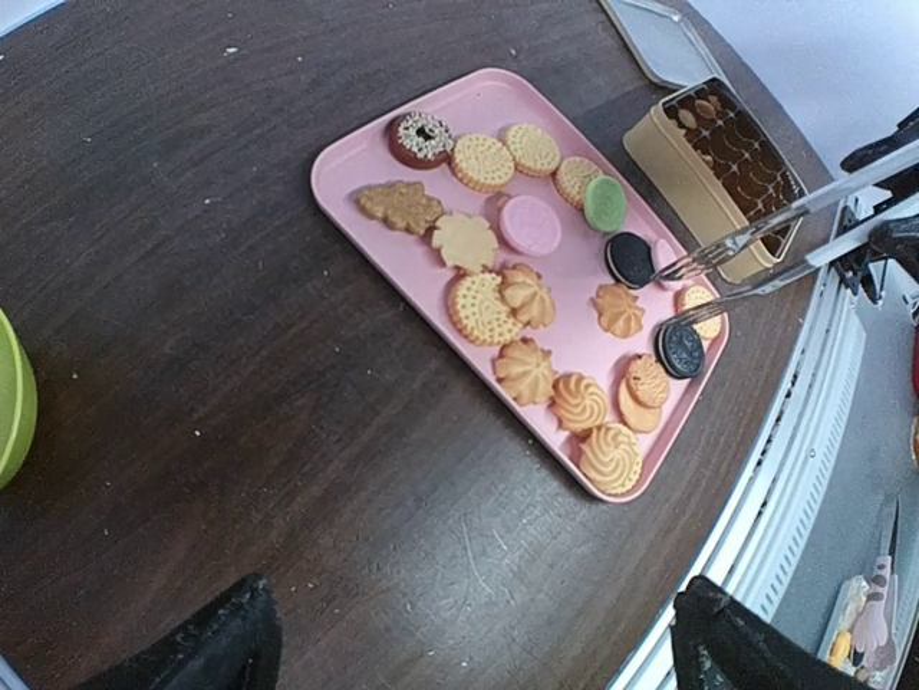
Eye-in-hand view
### On which side of the black cookie at (x=629, y=265), right or left as the camera sees it, should a brace go so it doesn't tip when the gripper pulls it sideways?
left

### For someone standing behind the camera and looking the same way, is the black cookie at (x=629, y=265) to their left or right?
right

